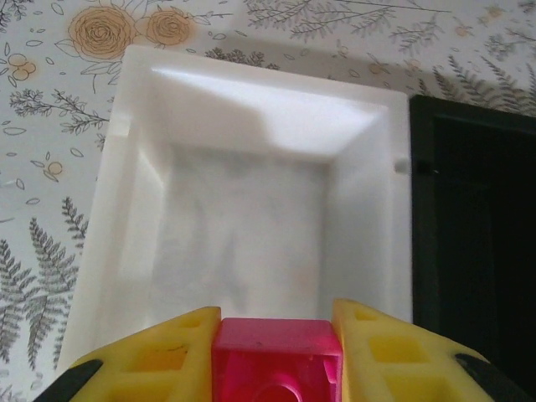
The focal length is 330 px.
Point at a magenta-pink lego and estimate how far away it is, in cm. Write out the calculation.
Pixel: (276, 361)
Edge pixels: (212, 360), (342, 360)
Apparent size = 342 - 212 = 130 px
Real size: about 2.6 cm
Distance = focal length * real size / apparent size = 330 * 2.6 / 130 = 6.6 cm
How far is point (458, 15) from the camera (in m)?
0.264
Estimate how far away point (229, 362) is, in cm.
7.2
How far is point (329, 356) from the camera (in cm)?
6.7
